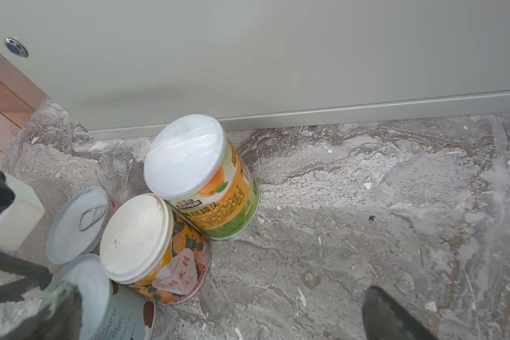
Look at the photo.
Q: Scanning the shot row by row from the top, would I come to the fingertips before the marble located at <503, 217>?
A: No.
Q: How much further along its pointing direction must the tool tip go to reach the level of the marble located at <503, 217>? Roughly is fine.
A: 3 in in the pointing direction.
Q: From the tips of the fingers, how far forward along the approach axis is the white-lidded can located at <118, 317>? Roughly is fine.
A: 3 in in the pointing direction.
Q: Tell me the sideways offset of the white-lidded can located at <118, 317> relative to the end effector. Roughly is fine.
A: Roughly 3 in to the left.
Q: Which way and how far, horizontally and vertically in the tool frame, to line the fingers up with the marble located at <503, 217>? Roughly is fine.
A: You'd move 7 in to the right and 2 in down.
